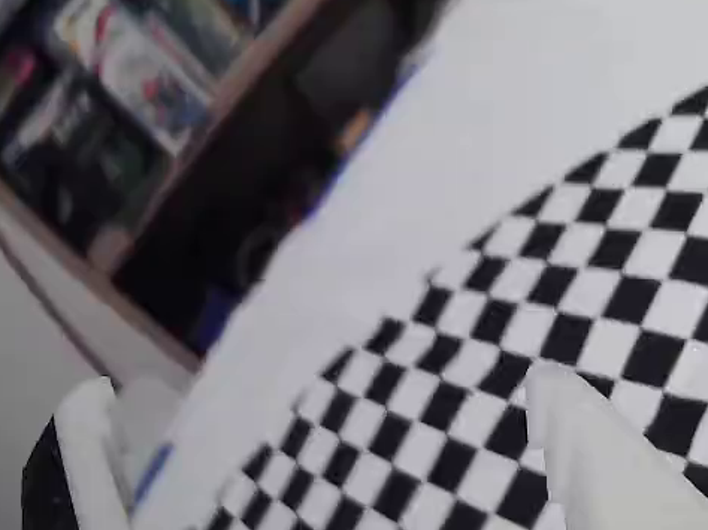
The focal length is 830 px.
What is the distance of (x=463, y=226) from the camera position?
39.3cm

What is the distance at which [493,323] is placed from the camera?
33.6cm

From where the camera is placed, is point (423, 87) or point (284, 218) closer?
point (423, 87)

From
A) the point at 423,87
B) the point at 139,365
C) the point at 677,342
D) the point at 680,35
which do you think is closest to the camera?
the point at 677,342

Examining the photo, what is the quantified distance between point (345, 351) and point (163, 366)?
0.895 meters

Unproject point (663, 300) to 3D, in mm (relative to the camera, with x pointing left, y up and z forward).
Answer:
(-111, -13, 279)

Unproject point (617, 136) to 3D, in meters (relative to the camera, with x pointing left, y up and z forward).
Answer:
(-0.119, 0.058, 0.354)

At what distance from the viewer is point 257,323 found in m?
0.478

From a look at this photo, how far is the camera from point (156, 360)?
1.235 m

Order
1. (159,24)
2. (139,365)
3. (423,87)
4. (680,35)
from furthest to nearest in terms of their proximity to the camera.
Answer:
(139,365), (159,24), (423,87), (680,35)

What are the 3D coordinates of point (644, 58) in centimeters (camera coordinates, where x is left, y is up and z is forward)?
(-14.2, 10.3, 37.6)

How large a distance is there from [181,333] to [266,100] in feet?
1.256

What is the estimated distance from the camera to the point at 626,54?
0.390m

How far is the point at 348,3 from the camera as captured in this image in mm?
1279

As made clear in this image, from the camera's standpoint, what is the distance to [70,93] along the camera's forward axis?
107.7cm

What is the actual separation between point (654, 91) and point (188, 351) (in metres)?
0.799

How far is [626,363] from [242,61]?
0.998 m

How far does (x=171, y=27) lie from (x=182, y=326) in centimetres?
44.2

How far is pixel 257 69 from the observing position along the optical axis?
44.42 inches

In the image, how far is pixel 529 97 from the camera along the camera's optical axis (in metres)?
0.425

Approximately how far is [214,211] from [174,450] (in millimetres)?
795

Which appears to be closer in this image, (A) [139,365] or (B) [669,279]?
(B) [669,279]
